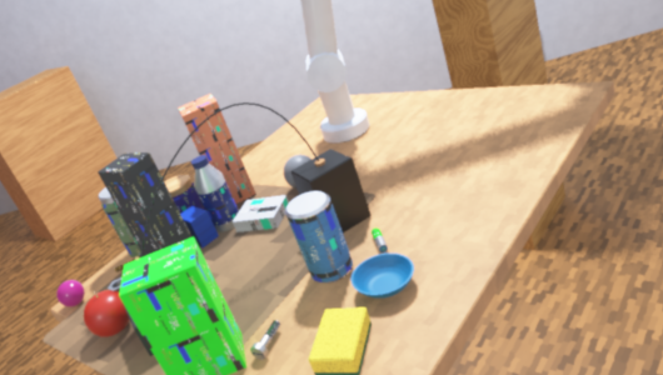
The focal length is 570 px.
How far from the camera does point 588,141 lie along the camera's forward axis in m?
2.58

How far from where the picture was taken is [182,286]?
659 millimetres

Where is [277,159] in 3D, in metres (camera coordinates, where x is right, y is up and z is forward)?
(-0.123, 0.063, 1.276)

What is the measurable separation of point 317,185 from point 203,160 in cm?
24.8

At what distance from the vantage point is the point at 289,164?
1078 millimetres

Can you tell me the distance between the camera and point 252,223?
1019mm

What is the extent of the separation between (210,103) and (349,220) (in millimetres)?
355

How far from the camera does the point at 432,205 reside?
36.49 inches

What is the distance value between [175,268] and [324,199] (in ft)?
0.76

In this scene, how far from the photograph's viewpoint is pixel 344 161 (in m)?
0.90

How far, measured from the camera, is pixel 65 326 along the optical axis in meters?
0.94

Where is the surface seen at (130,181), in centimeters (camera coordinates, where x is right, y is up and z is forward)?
(-32.3, 0.9, 89.3)

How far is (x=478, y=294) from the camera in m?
0.73

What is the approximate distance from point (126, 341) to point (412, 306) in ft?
1.43
